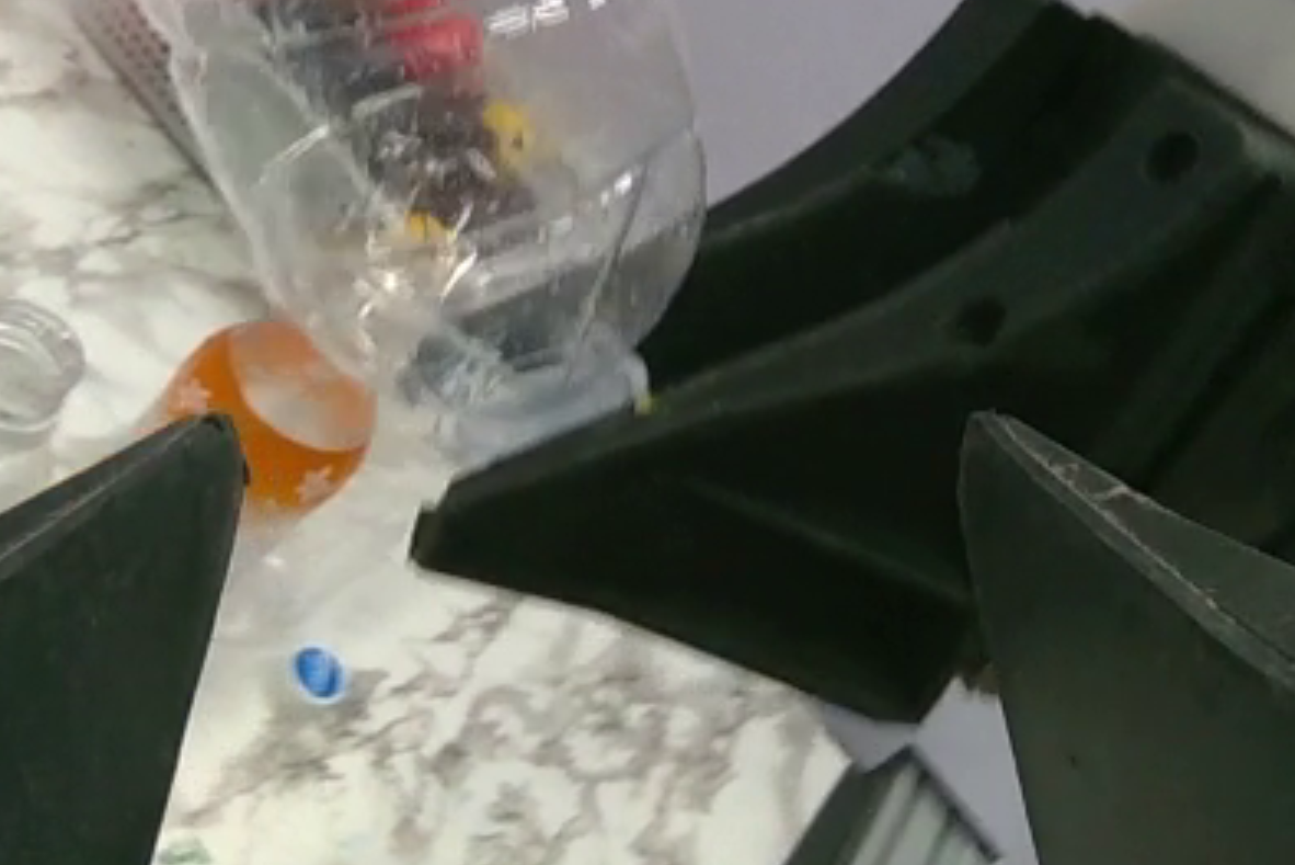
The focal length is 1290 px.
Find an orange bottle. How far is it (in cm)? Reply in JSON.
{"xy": [300, 416], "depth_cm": 39.2}
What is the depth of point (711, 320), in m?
0.21
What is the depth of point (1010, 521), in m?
0.13
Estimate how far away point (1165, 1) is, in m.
0.21
